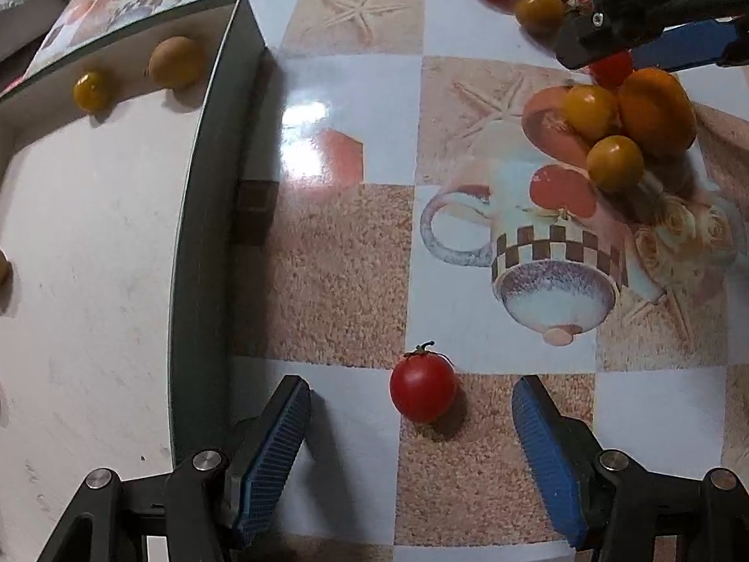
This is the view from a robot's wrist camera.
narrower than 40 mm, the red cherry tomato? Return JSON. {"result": true}
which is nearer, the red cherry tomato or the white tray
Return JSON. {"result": "red cherry tomato"}
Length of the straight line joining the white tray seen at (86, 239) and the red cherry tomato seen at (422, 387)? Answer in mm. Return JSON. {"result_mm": 156}
